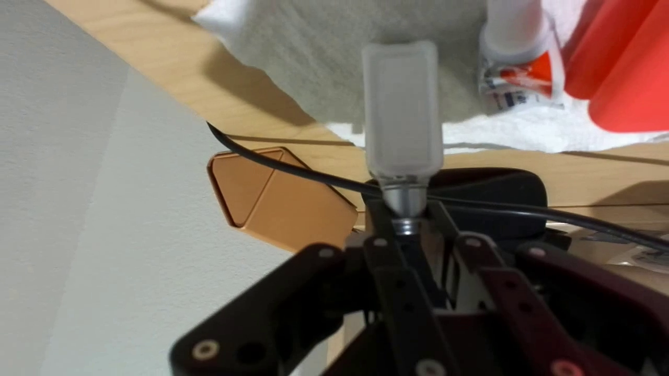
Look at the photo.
longest side of the small white bottle:
7.9 centimeters
the small white bottle - width:
3.2 centimeters
Euclidean distance the orange label at pixel (x=541, y=68) to the small white bottle at pixel (x=403, y=109):
5.3 centimeters
depth reading for the orange label:
14.6 centimeters
the small white bottle camera distance:
15.9 centimeters
